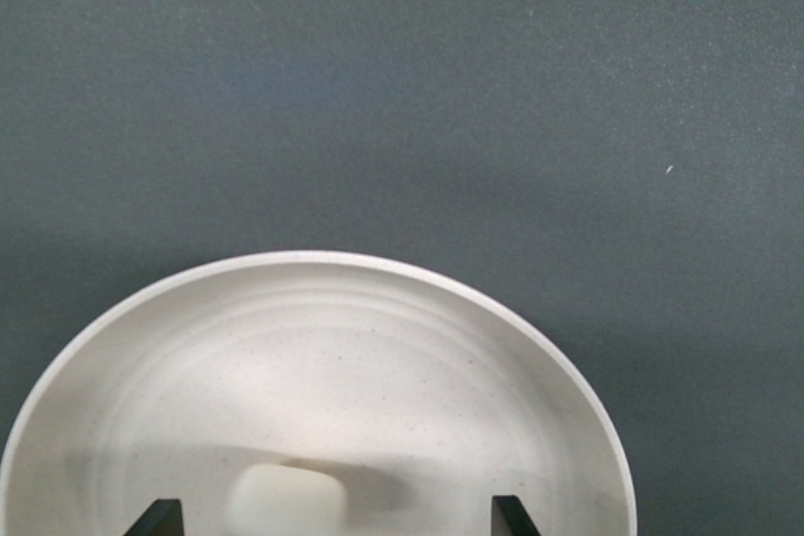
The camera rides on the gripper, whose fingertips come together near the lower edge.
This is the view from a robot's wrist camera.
Operator: How far sideways must you move the gripper to be aligned with the plate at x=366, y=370? (Unit: cm)
Robot: Right: 0.8 centimeters.
Operator: The plate — depth?
Options: 10.0 centimeters | 17.2 centimeters
Robot: 17.2 centimeters
